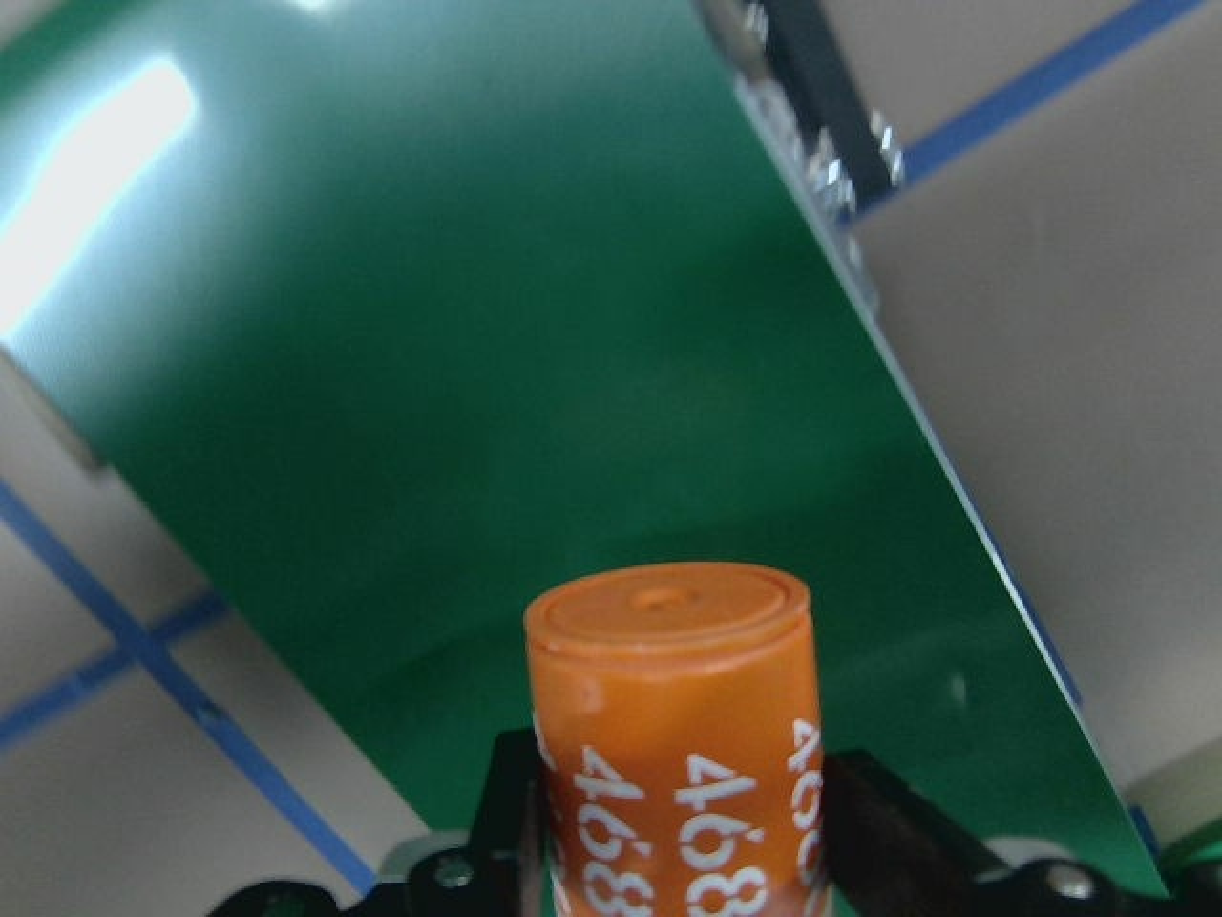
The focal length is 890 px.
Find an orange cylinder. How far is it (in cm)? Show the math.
Pixel: (673, 669)
Opposite edges: (544, 757), (820, 733)
Size in the image = √((820 - 544)² + (757 - 733)²) = 277 px
Physical size ≈ 4.1 cm
Depth = focal length × physical size / size in the image = 890 × 4.1 / 277 = 13.2 cm
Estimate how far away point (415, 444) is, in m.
0.180
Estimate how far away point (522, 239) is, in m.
0.166
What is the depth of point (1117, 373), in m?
0.256
